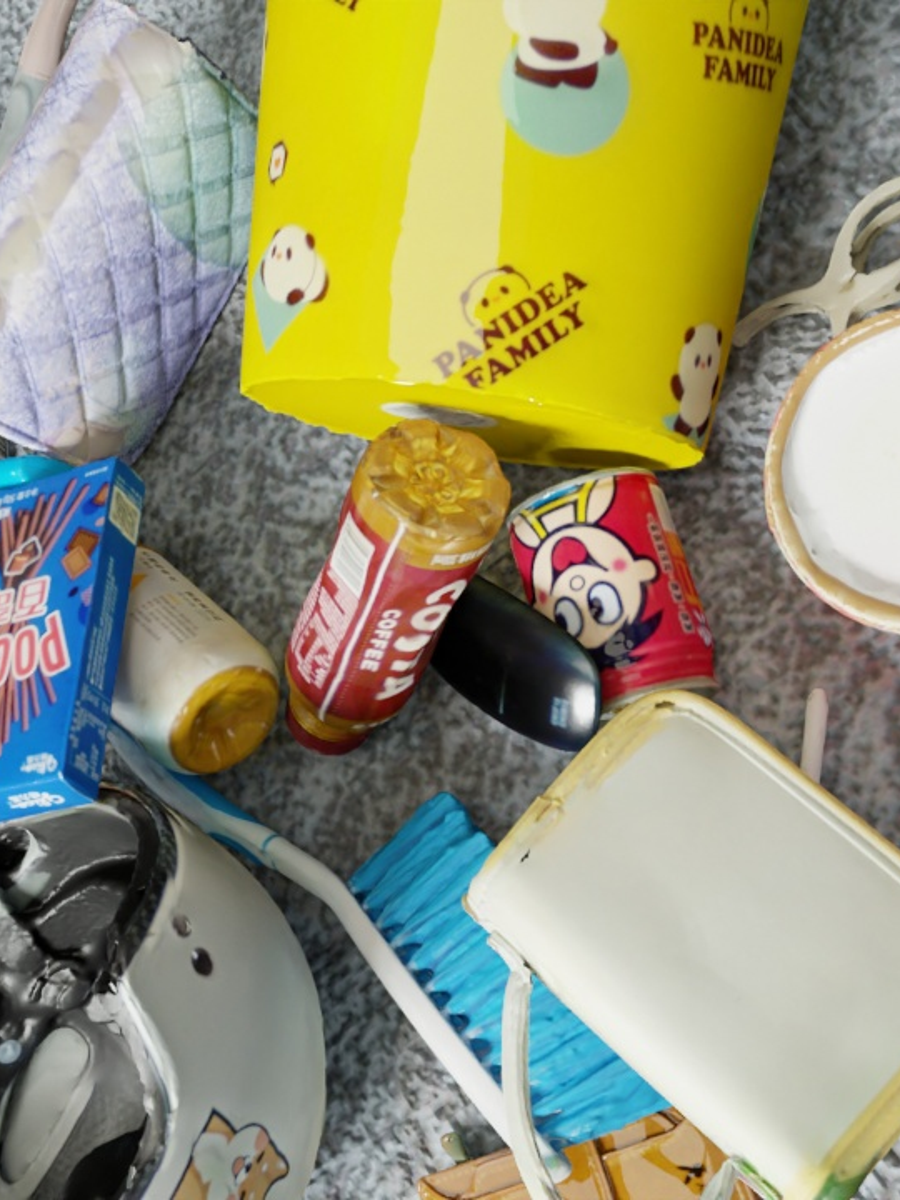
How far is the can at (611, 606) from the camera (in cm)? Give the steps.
Edges: (574, 478), (648, 693)
True span ~ 9.2 cm
Apparent span = sqrt((648 - 574)**2 + (693 - 478)**2) = 227 px
Focal length ~ 1530 px
Depth = focal length * true span / apparent span = 1530 * 9.2 / 227 = 62.0 cm
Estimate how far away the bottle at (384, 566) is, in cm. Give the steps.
Edges: (456, 428), (325, 754)
True span ~ 14.2 cm
Apparent span = sqrt((456 - 325)**2 + (754 - 428)**2) = 351 px
Depth = focal length * true span / apparent span = 1530 * 14.2 / 351 = 61.9 cm
